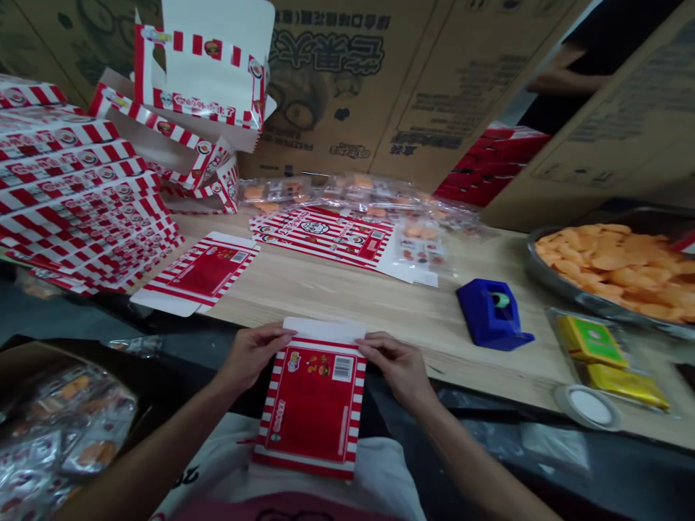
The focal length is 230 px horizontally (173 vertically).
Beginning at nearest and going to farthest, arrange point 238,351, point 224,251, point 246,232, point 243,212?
point 238,351 → point 224,251 → point 246,232 → point 243,212

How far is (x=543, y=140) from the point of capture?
0.77 metres

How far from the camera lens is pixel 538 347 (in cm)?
48.6

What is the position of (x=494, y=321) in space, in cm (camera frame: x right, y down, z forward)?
(23.8, 13.7, 44.6)

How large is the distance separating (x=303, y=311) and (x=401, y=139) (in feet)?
2.05

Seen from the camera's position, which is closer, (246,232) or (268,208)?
(246,232)

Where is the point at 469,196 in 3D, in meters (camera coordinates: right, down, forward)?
(0.415, -0.300, 0.908)

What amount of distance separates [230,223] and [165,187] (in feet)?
0.59

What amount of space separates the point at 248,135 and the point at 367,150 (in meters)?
0.33

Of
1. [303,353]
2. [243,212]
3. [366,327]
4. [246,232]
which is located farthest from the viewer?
[243,212]

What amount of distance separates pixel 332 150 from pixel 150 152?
0.48m

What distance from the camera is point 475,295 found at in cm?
48.8

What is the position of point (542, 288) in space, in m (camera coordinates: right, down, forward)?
(0.434, 0.085, 0.631)

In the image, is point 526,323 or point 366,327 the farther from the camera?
point 526,323

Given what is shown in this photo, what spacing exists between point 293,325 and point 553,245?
637 mm

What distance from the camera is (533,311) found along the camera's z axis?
0.56 meters

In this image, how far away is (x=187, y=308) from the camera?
0.36 m

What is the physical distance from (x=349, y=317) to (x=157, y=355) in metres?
1.00

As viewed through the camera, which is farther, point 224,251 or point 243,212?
point 243,212

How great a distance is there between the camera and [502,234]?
81.4 cm

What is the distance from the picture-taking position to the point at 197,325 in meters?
0.93

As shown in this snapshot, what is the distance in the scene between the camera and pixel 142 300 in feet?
1.15

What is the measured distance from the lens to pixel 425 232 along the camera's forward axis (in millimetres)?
684
